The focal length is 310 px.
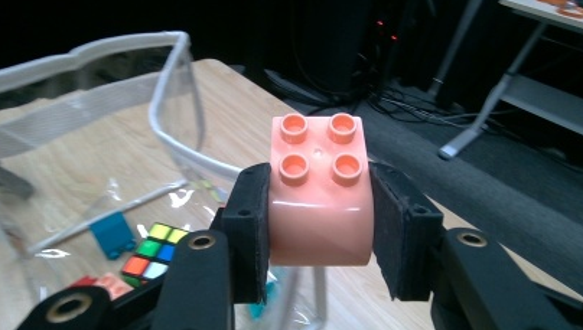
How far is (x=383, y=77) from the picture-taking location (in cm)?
157.1

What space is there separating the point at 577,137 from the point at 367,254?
7.378 ft

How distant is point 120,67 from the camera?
25.9cm

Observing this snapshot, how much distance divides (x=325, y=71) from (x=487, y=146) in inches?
38.57

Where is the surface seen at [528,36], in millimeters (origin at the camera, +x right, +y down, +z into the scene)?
(1199, -649, 1570)

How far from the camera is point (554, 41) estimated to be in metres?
1.485

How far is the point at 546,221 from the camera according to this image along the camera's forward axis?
1354 millimetres

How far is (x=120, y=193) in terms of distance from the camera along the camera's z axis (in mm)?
385

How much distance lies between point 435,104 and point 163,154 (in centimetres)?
191.9

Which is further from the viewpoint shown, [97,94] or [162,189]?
[162,189]

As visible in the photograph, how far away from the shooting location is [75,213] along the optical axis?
357 mm

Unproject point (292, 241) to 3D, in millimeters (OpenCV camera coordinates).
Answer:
(0, 22, 92)

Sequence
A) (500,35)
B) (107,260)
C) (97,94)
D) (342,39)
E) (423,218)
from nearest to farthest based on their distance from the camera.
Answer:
(423,218) → (97,94) → (107,260) → (342,39) → (500,35)

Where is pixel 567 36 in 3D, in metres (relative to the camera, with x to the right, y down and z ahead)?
(1.299, -0.604, 1.465)

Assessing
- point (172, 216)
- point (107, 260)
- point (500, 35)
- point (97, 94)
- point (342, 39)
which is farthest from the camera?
point (500, 35)

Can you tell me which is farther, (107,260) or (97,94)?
(107,260)

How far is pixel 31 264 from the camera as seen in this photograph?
30.8 centimetres

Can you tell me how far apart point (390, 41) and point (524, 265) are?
1.660m

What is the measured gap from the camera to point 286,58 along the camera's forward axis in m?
1.696

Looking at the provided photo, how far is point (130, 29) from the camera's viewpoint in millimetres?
1153

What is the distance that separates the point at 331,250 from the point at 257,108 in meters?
0.487

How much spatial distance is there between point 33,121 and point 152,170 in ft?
0.662

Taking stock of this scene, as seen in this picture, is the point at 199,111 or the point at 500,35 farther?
the point at 500,35
